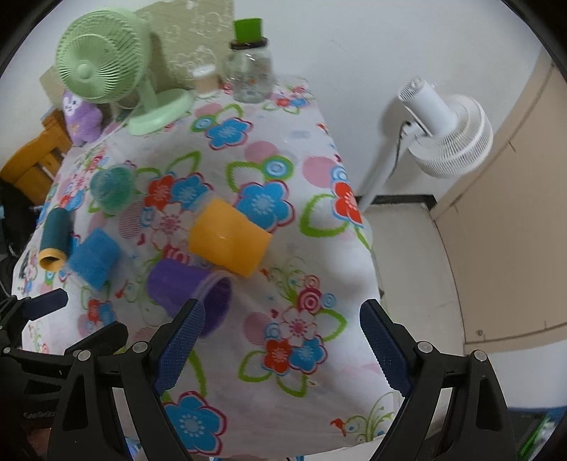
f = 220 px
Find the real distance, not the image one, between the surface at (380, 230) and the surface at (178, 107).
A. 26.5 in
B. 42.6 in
B. 42.6 in
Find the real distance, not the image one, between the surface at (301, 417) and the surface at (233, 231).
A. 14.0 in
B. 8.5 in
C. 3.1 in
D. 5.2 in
B. 8.5 in
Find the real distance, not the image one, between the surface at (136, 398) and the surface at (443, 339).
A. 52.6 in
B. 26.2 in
A. 52.6 in
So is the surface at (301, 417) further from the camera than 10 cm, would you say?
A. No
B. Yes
B. Yes
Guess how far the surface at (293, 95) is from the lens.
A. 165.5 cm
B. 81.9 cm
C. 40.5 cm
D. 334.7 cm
C. 40.5 cm
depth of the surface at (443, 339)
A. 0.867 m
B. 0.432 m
A. 0.867 m
